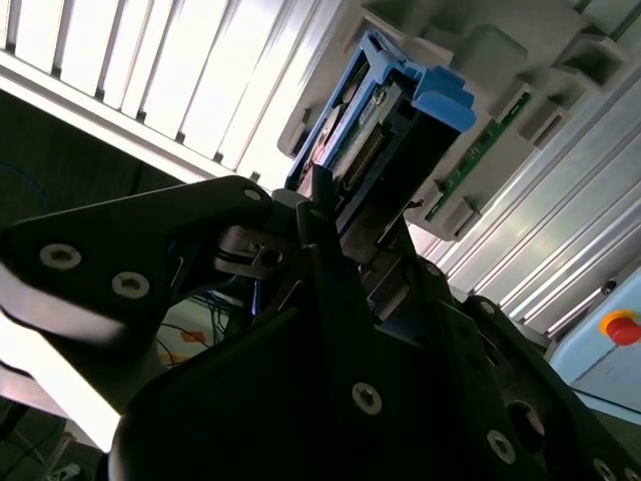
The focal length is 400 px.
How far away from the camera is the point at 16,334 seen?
0.226 ft

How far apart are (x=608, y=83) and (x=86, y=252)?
35.8 centimetres

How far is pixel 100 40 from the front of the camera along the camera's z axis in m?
0.337

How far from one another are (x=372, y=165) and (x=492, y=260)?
348mm

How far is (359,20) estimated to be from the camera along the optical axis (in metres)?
0.287

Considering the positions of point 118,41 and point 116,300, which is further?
point 118,41

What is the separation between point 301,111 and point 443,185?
0.148 metres

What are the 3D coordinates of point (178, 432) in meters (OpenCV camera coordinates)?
(-0.020, 0.027, 0.055)

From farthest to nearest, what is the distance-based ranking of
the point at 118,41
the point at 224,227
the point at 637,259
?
1. the point at 637,259
2. the point at 118,41
3. the point at 224,227

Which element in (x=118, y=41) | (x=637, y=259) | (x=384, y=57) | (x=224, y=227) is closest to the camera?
(x=224, y=227)

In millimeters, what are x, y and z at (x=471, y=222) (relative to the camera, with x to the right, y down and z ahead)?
(144, -14, 374)

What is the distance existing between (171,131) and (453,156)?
0.265 m

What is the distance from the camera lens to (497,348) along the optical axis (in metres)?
0.109

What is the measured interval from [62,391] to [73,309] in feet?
0.059

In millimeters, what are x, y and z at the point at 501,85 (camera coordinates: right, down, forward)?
(94, -79, 203)

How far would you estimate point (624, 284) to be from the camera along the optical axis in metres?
0.395

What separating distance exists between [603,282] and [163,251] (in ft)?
1.639

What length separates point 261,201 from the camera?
11.1 centimetres

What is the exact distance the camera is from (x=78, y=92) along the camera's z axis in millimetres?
361

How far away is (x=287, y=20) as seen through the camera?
0.321 metres

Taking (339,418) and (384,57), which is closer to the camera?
(339,418)

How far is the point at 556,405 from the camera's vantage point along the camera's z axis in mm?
94

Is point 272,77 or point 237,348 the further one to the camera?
point 272,77
